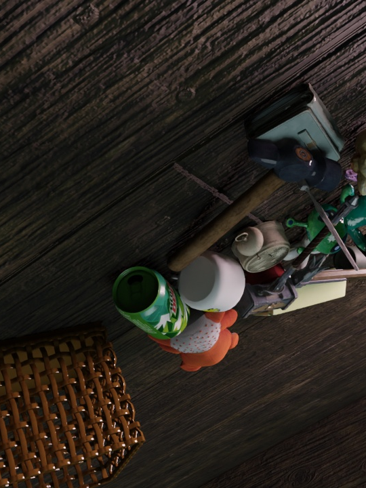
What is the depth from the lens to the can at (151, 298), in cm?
97.3
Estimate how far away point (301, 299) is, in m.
1.262
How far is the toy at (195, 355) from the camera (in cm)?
118.7
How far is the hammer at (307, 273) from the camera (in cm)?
98.4
